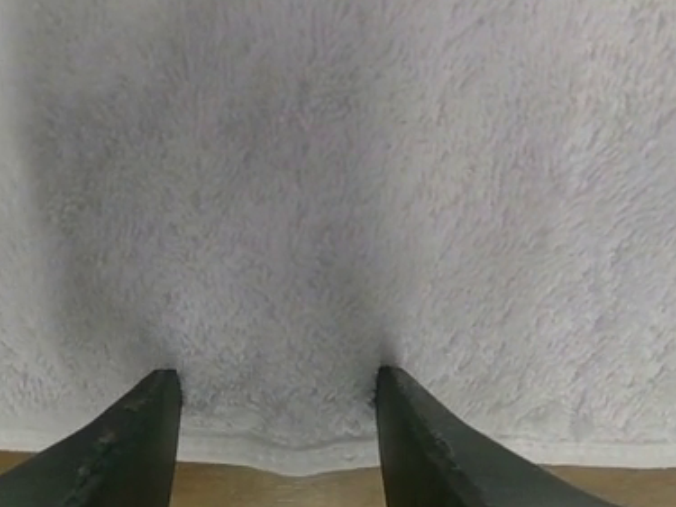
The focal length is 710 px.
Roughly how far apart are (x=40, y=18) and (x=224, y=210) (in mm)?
47

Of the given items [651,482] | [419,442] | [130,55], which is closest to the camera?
[419,442]

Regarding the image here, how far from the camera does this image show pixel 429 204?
0.447ft

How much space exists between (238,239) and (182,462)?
0.054 meters

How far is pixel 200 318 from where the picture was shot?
0.143 meters

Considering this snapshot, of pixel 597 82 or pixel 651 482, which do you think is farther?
pixel 651 482

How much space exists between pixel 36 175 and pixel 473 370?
0.316 ft

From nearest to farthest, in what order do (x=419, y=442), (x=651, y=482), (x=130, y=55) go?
(x=419, y=442) < (x=130, y=55) < (x=651, y=482)

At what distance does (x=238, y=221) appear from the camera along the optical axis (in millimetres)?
136

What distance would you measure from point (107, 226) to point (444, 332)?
71 millimetres

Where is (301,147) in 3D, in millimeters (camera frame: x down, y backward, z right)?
(-20, -132, -7)

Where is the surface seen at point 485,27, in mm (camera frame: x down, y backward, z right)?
(-39, -127, 25)

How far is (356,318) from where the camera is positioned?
14.3 centimetres

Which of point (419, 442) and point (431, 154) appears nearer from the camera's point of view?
point (419, 442)

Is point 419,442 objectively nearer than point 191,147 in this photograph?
Yes

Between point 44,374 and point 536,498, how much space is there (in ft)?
0.358

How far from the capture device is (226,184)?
0.437 ft

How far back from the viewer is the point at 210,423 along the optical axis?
15.1cm

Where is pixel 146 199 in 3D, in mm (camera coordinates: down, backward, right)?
(-11, -134, -37)

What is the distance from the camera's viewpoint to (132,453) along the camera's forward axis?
0.324 feet

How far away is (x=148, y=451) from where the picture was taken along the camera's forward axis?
0.109m

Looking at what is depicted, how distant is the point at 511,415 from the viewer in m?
0.152

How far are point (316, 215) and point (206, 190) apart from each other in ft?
0.071
